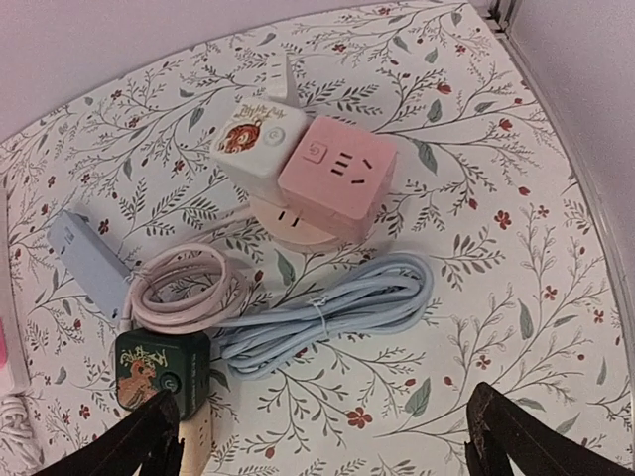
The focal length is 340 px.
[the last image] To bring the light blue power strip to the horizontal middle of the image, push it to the right.
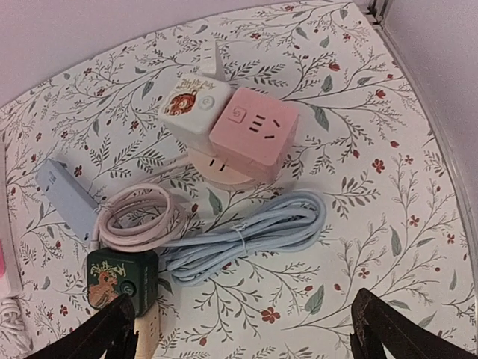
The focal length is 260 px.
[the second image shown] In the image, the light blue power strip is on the left.
